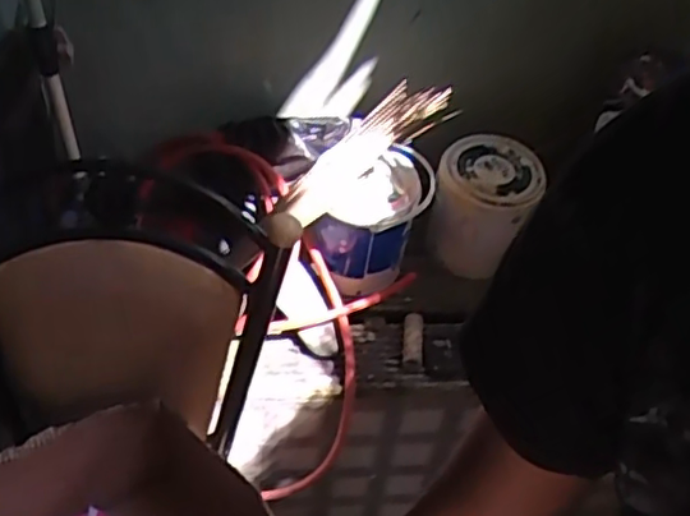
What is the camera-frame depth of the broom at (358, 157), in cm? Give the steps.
Edge pixels: (268, 233), (452, 87)
Physical size across the line of sight ≈ 36.9 cm
Apparent size = sqrt((452 - 268)^2 + (233 - 87)^2) = 235 px
Focal length ≈ 740 px
Depth = focal length * physical size / apparent size = 740 * 36.9 / 235 = 116.2 cm
